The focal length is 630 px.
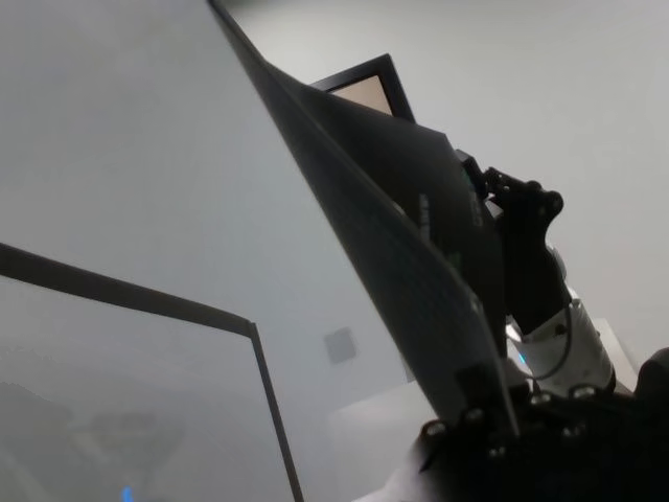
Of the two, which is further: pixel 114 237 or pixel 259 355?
pixel 259 355

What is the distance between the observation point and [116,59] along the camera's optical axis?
17.35 inches

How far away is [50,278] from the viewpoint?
28.3 cm

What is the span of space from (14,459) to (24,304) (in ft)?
0.213

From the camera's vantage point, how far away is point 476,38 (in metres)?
1.904

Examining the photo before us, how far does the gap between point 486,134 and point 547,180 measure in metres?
0.219

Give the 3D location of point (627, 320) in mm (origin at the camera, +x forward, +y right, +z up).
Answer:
(1605, 722, -146)

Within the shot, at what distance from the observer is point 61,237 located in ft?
0.994

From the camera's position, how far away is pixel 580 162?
1743 millimetres

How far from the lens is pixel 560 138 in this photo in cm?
177.2

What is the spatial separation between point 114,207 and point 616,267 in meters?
1.542

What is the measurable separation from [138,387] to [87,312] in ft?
0.152

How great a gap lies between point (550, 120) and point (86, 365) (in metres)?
1.721

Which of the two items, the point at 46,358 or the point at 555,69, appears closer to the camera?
the point at 46,358

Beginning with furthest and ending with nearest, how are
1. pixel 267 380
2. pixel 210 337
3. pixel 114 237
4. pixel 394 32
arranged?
1. pixel 394 32
2. pixel 267 380
3. pixel 210 337
4. pixel 114 237

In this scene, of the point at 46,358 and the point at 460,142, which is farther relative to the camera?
the point at 460,142

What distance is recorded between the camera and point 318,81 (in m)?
1.962

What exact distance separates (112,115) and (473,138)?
5.070ft

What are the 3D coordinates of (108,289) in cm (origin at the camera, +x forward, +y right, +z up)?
(32.2, -11.9, -1.3)

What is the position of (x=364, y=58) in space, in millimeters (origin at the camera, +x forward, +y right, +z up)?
(1970, 68, 639)

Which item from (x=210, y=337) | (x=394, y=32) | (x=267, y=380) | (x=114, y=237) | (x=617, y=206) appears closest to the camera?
(x=114, y=237)

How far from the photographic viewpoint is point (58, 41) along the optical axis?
37.3 centimetres

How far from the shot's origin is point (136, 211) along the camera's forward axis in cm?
38.2
